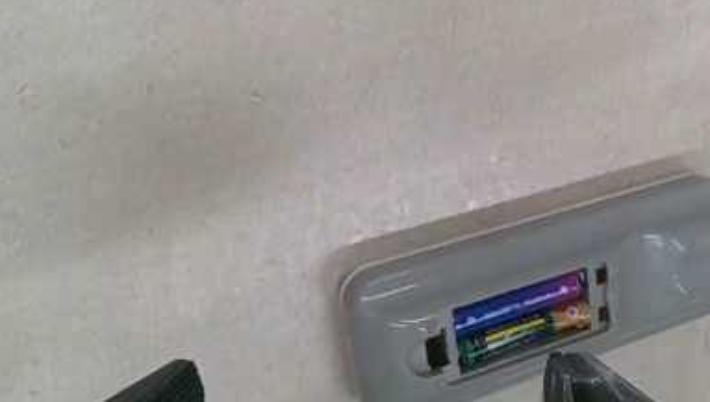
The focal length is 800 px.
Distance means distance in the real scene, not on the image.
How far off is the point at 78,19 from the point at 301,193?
69mm

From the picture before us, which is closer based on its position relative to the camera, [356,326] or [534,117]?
[356,326]

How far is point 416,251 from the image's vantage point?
9.26 inches

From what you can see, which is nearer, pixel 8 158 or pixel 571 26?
pixel 8 158

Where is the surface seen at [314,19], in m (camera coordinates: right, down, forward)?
(-0.010, -0.047, 0.212)

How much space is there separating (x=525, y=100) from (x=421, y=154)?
3.6 cm

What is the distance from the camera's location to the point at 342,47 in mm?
215

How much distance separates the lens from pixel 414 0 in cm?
21.9

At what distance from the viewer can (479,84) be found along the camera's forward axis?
9.07 inches

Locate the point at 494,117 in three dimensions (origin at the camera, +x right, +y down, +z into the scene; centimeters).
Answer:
(4.2, -2.5, 23.4)

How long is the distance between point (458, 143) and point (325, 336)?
6.8 cm

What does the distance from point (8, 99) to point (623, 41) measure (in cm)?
17.3

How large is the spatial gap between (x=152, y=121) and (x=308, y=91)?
0.133ft

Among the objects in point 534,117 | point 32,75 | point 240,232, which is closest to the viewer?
point 32,75

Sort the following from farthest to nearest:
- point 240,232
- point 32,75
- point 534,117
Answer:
point 534,117 > point 240,232 > point 32,75

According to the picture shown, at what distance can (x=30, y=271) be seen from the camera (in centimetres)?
20.3

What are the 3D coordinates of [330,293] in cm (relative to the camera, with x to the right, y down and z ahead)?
(-0.6, 2.7, 23.0)

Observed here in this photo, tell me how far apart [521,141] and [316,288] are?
0.08 meters

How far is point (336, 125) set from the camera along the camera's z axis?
21.9 centimetres

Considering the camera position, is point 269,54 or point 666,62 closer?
point 269,54

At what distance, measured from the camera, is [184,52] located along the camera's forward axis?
0.667 feet

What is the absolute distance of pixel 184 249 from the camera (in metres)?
0.21

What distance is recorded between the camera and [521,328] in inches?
9.01
